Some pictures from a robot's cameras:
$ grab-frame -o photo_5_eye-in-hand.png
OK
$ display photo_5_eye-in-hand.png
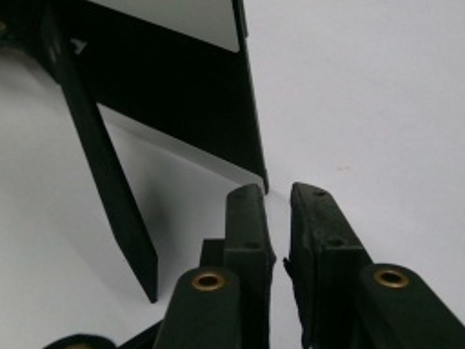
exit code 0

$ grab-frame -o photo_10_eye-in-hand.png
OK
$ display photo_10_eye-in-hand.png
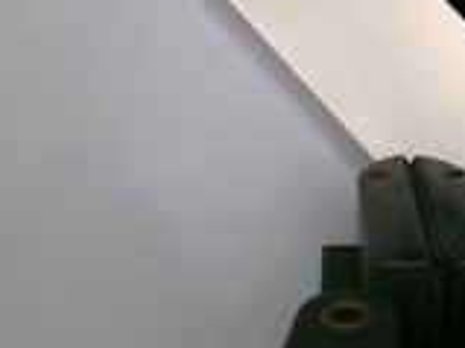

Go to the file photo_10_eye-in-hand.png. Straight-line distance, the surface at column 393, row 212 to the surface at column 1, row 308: 11.4 cm.
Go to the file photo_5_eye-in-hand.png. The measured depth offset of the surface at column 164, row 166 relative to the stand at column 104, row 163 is 7.0 cm.
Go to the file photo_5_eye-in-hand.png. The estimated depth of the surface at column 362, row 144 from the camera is 26.9 cm.
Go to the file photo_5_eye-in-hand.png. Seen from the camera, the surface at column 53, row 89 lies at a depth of 30.3 cm.
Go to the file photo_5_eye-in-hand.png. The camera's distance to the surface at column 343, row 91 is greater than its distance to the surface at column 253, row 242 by 22.0 cm.
